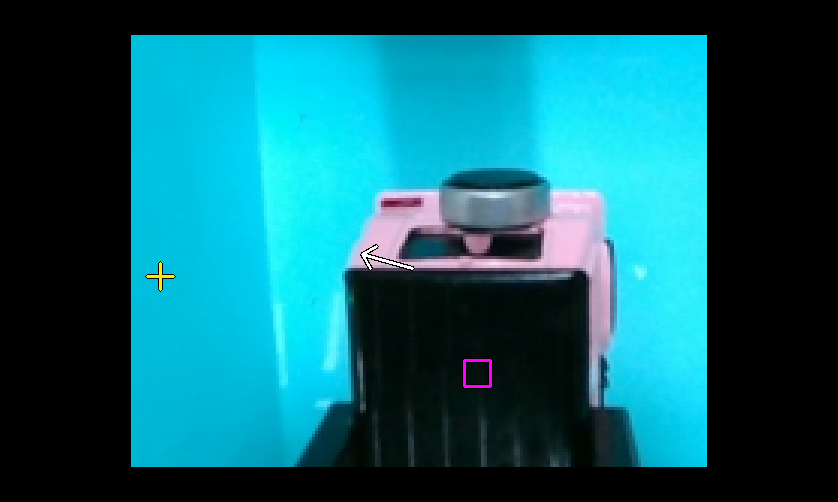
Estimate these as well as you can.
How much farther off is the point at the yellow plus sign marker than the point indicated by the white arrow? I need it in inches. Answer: 4.5 in.
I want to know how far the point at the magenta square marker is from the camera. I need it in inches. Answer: 5.6 in.
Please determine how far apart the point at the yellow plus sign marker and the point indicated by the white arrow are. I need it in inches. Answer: 5.3 in.
